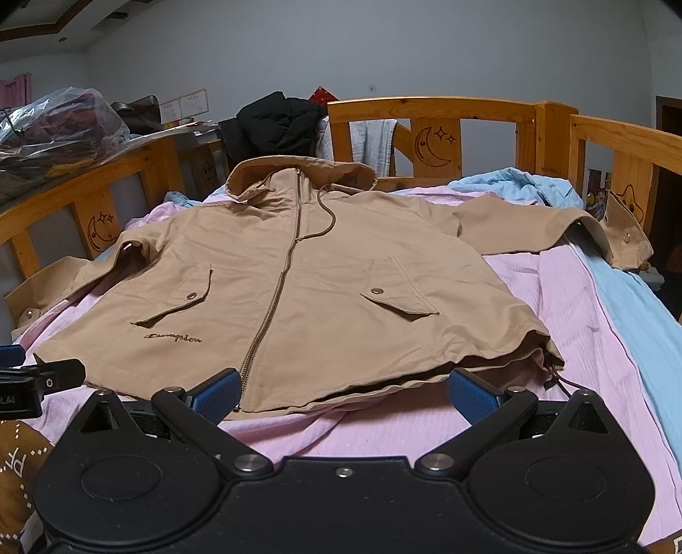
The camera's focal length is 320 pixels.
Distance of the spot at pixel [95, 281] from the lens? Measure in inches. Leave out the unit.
17
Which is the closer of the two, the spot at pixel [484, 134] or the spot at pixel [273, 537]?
spot at pixel [273, 537]
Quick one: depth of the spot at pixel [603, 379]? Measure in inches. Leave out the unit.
8
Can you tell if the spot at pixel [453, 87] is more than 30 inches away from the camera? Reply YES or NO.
YES
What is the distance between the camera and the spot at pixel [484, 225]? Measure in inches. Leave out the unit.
20
